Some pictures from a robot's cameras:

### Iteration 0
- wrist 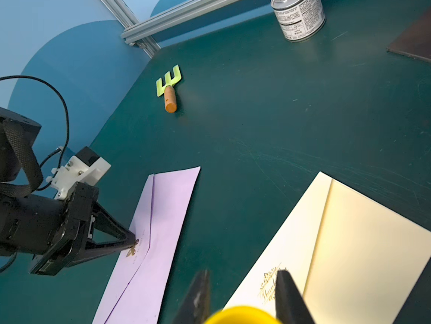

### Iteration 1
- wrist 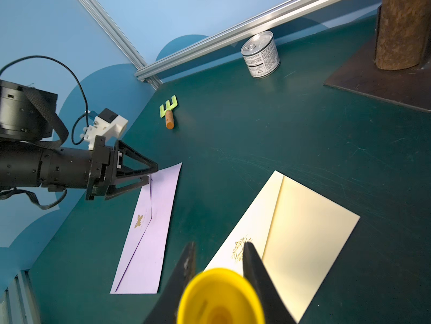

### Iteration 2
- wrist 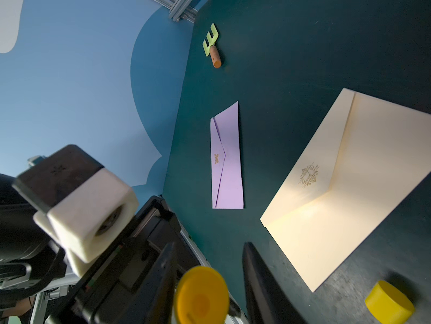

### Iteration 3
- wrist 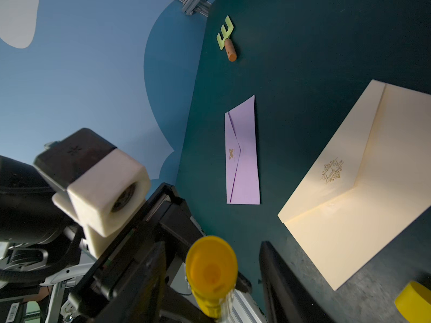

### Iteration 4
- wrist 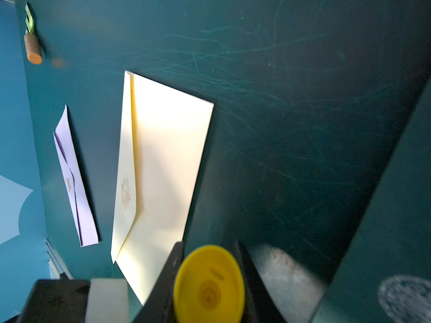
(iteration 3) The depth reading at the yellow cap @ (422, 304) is 16.7cm.
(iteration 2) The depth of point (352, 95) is 23.2cm.
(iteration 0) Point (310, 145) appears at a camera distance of 29.6cm.
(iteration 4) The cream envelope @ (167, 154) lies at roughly 14.4cm from the camera.
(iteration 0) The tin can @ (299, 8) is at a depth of 38.2cm.
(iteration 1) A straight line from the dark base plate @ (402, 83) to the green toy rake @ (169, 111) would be 52.8cm long.
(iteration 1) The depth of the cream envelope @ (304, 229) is 22.4cm.
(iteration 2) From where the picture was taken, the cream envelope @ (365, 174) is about 21.5cm away.
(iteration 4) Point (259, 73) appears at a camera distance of 9.3cm.
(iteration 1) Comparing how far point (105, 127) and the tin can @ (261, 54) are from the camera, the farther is the tin can @ (261, 54).
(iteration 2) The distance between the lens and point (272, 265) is 30.0cm.
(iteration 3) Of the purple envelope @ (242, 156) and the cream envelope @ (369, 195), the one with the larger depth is the purple envelope.
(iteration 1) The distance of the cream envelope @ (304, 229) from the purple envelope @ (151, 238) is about 26.2cm.
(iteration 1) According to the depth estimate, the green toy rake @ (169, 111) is 57.5cm from the camera.
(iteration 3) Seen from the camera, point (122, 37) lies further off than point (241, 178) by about 16.6cm.
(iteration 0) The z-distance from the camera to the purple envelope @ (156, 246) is 35.2cm.
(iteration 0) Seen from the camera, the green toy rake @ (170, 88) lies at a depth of 56.8cm.
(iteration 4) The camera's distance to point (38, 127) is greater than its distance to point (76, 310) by 36.4cm.
